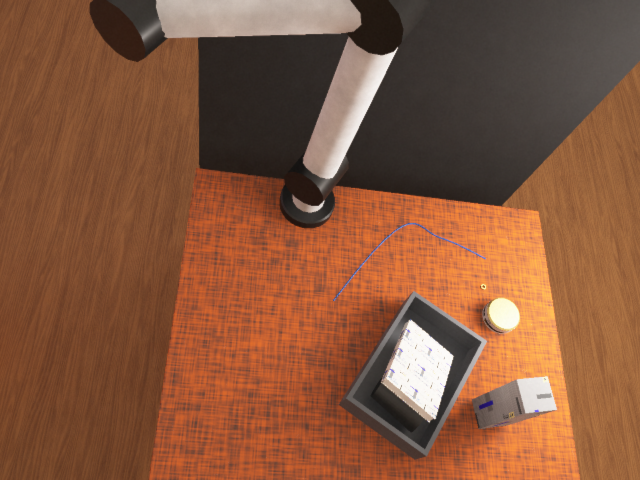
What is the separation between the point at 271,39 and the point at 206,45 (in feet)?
0.480

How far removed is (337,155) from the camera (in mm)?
1191

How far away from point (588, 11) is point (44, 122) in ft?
6.544

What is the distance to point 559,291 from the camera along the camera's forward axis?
238.5 cm

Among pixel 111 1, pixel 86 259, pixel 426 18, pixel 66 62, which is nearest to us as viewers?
pixel 111 1

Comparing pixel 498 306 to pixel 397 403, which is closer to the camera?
pixel 397 403

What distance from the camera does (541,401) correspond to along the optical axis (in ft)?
3.679

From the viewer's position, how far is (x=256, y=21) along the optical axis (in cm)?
86.0

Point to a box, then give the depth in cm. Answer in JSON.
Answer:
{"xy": [514, 402], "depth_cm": 114.2}

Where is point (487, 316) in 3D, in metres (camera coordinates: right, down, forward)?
(0.405, 0.185, 1.388)

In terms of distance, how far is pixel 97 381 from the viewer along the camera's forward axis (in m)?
1.905

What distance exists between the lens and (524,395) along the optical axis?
112.0 cm

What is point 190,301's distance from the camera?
1.300m

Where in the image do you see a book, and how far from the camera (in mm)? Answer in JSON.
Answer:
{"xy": [418, 370], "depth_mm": 1225}

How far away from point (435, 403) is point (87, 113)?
1.862m

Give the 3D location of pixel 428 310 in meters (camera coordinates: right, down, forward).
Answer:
(0.253, 0.164, 1.339)

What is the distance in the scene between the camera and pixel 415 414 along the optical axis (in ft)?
3.936

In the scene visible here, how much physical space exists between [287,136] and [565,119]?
0.714 meters

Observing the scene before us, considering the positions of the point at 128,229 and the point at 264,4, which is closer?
the point at 264,4
